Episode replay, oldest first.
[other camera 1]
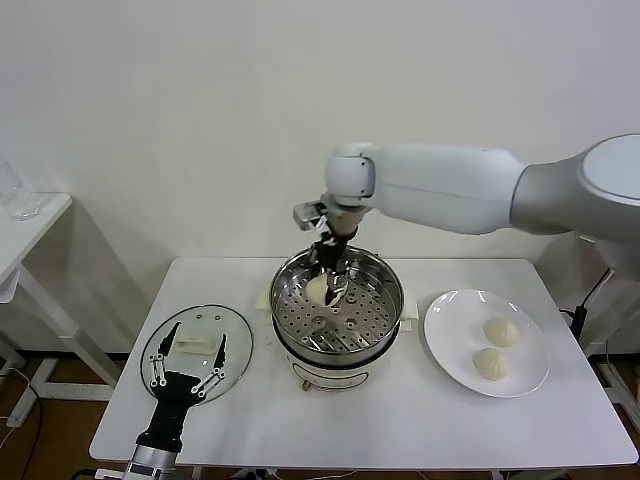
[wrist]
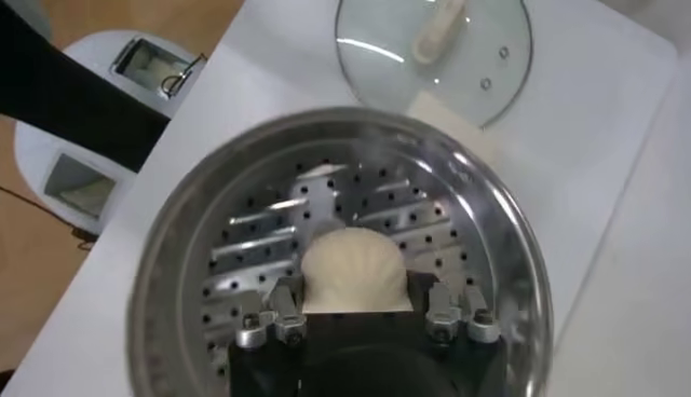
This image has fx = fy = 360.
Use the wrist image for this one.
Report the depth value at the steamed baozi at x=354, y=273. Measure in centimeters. 22.4cm
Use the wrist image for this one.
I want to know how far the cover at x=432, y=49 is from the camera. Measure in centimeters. 45.6cm
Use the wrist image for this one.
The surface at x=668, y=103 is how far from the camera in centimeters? 52.7cm
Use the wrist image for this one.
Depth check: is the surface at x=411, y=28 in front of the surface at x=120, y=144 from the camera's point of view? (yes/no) yes
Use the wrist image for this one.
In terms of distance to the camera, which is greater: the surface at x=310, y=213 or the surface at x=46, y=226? the surface at x=46, y=226
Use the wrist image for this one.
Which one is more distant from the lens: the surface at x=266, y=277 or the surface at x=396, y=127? the surface at x=266, y=277
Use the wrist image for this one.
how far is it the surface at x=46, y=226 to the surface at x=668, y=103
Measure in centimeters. 164.1cm
